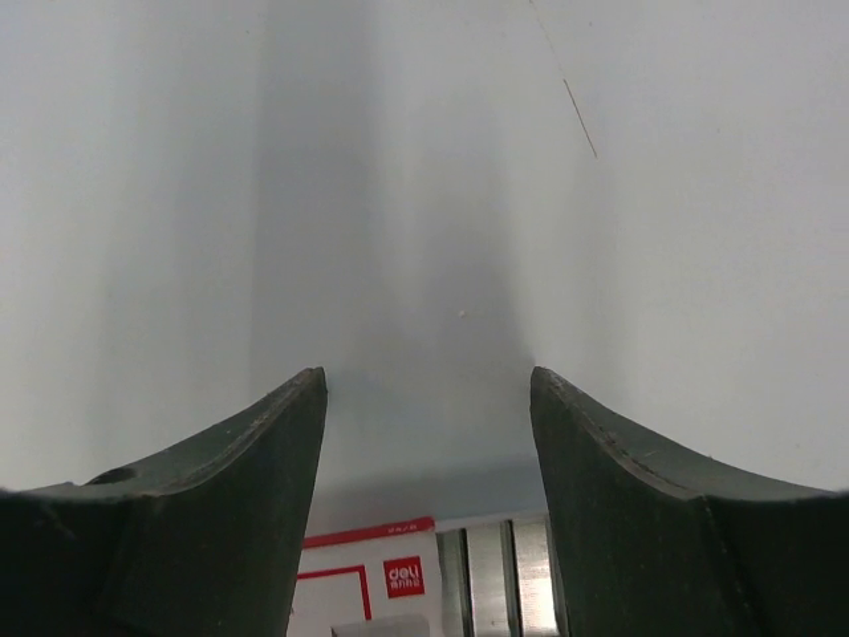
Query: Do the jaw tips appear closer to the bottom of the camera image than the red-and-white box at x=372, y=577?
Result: No.
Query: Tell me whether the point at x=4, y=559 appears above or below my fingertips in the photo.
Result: The point at x=4, y=559 appears below the fingertips in the photo.
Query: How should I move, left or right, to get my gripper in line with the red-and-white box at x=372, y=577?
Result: Hmm, left.
